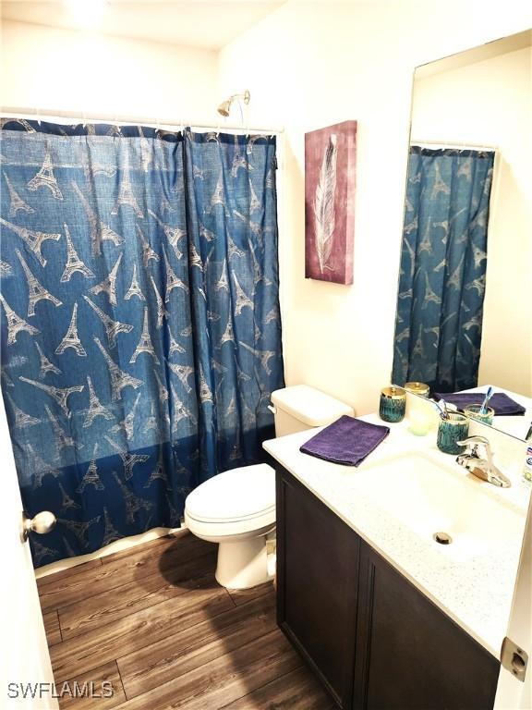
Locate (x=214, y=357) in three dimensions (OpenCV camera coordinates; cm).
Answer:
(-26, 1, 240)

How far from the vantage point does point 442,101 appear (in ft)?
5.01

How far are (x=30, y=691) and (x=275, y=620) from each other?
118cm

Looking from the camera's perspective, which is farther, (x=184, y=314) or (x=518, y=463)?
(x=184, y=314)

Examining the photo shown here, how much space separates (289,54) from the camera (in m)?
2.13

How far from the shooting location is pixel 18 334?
196 centimetres

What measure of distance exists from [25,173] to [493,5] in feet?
5.56

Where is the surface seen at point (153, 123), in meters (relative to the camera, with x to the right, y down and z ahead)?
(-0.48, -0.99, 2.01)

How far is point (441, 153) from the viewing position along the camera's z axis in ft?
5.20

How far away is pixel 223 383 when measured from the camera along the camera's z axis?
2453 millimetres

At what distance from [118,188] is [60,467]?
4.21 feet

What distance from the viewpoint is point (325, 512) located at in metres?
1.43

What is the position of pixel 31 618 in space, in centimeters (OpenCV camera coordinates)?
(-58, 65, 117)

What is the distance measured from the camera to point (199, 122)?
211 centimetres

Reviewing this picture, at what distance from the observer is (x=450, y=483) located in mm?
1496

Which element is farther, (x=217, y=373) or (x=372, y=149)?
(x=217, y=373)

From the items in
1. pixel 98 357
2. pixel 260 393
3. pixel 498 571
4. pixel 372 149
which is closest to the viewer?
pixel 498 571

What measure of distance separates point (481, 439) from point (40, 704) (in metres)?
1.36

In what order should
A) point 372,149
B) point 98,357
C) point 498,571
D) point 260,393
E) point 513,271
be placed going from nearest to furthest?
1. point 498,571
2. point 513,271
3. point 372,149
4. point 98,357
5. point 260,393

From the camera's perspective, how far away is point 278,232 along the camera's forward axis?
245 cm

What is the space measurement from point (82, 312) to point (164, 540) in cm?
129

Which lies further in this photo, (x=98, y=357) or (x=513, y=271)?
(x=98, y=357)

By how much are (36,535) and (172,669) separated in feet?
3.00
